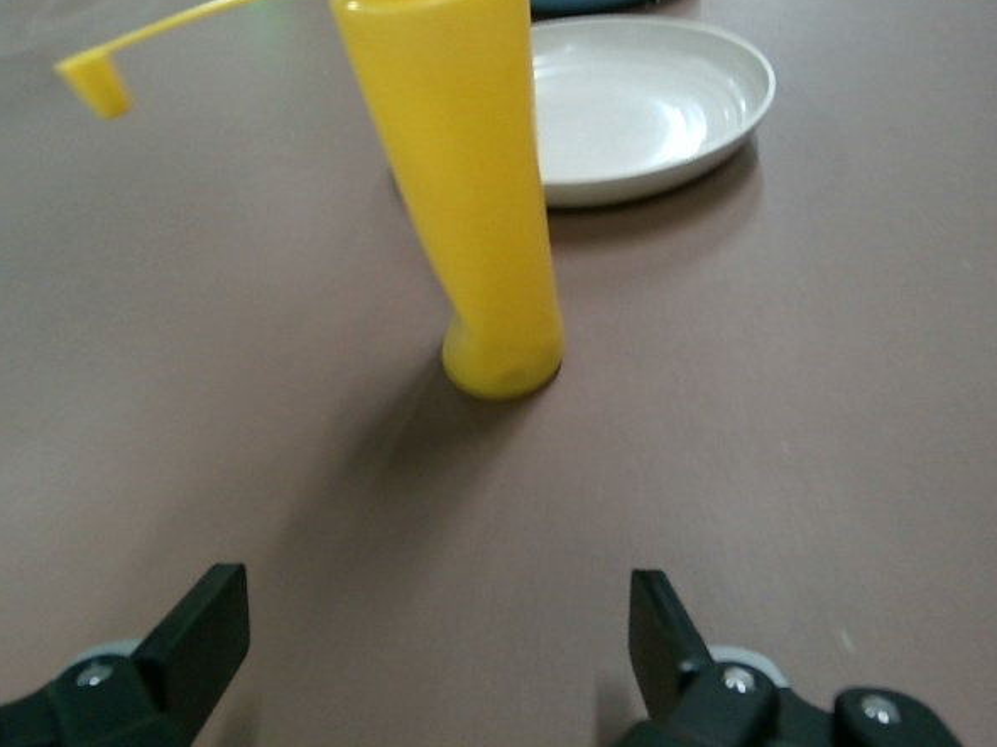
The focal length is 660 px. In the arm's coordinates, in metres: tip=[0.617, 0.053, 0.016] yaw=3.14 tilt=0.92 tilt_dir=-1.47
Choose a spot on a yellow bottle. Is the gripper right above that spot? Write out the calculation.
Yellow bottle: pixel (458, 171)
Spot straight below the gripper: (456, 612)
Error right in the picture ≈ 0.015 m
Error up in the picture ≈ 0.077 m
Picture right, in the arm's axes = (cos(yaw), sin(yaw)) = (cos(3.14), sin(3.14)) = (-1.000, 0.002)
Picture up, in the arm's axes = (-sin(yaw), cos(yaw)) = (-0.002, -1.000)
Move = error right × picture right + error up × picture up = 0.015 × (-1.000, 0.002) + 0.077 × (-0.002, -1.000) = (-0.015, -0.077) m
Goal = tip + move = (0.617, 0.053) + (-0.015, -0.077) = (0.602, -0.024) m
Length of the move = √((-0.015)² + (-0.077)²) = 0.078 m
Lined up (within 0.02 m)? 0.078 ≥ 0.02, so no
